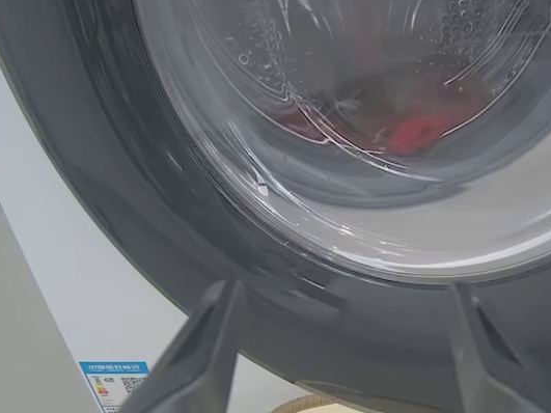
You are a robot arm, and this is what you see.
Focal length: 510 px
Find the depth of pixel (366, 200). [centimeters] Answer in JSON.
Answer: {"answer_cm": 39.1}
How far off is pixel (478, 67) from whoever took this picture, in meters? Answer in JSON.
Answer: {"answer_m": 0.364}
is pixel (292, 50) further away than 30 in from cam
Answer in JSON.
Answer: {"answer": false}
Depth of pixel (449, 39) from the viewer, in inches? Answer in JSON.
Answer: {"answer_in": 14.1}
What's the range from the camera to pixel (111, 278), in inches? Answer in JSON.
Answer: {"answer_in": 17.1}
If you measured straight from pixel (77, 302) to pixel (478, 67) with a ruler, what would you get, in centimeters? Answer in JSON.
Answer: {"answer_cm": 37.9}
